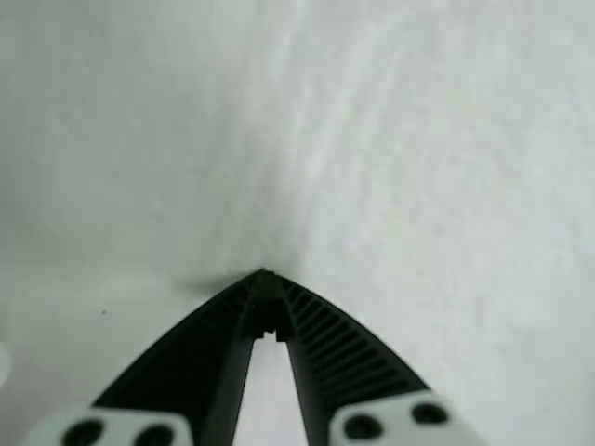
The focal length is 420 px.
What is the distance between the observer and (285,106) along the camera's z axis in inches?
4.20

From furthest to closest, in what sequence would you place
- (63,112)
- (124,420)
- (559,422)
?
(559,422)
(63,112)
(124,420)

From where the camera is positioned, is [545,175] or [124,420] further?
[545,175]

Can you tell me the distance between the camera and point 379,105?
0.11 meters

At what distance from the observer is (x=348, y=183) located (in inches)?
4.43

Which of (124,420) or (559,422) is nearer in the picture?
(124,420)

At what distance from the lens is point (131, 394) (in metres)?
0.08

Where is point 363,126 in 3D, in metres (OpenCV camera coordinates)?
(0.017, -0.025, 0.108)

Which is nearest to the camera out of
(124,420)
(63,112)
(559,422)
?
(124,420)

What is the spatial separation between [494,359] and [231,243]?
0.09 meters

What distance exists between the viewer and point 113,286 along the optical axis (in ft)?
0.40

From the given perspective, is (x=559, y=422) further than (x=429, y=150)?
Yes

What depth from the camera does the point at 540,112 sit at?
107 millimetres

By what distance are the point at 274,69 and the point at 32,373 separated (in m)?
0.12

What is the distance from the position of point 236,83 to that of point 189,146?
20 millimetres

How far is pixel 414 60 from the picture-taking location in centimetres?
10.3

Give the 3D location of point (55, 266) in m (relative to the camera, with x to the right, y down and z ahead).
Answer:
(-0.069, 0.012, 0.120)

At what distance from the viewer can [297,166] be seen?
0.11 metres

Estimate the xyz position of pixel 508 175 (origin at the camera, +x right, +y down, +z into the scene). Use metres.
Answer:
(0.056, -0.013, 0.112)

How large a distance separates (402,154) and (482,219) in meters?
0.03

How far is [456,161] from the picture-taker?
0.11m

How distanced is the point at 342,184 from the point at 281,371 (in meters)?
0.06
